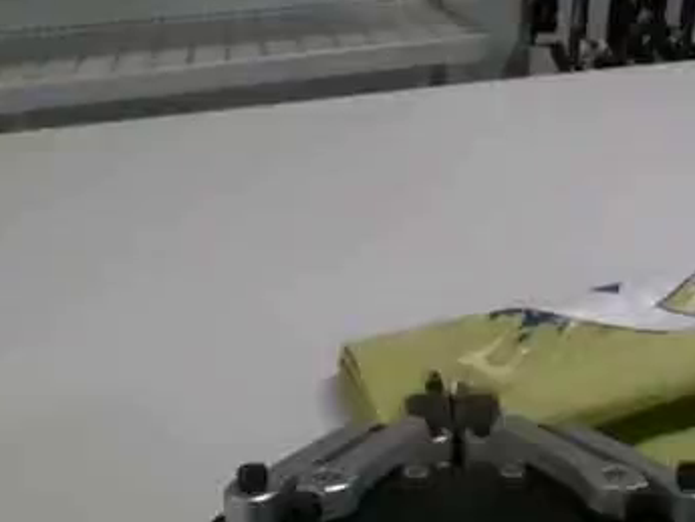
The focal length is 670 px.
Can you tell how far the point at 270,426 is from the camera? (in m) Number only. 0.261
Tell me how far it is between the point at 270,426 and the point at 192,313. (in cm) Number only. 9.5
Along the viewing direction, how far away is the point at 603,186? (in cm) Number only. 42.1
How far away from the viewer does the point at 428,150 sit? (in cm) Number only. 50.0
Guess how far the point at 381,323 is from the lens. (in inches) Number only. 12.3
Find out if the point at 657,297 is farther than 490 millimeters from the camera no
